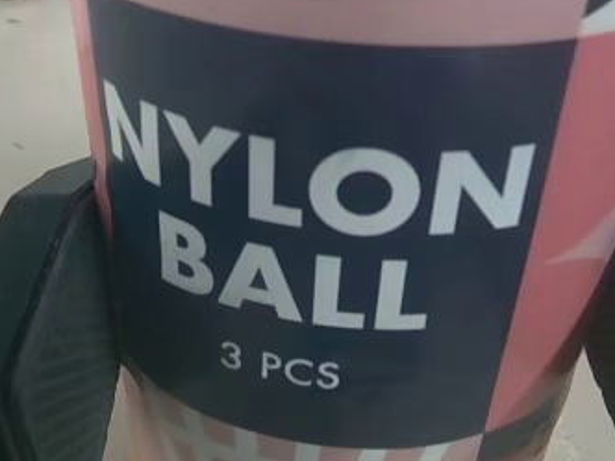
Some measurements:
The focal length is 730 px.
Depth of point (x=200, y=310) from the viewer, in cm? About 6.8cm.
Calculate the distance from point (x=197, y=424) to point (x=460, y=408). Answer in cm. About 2.6cm.
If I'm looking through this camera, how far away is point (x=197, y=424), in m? About 0.077m.
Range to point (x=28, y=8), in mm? About 300mm.
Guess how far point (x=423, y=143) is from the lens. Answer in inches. About 2.2in.
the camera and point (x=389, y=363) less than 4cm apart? No.
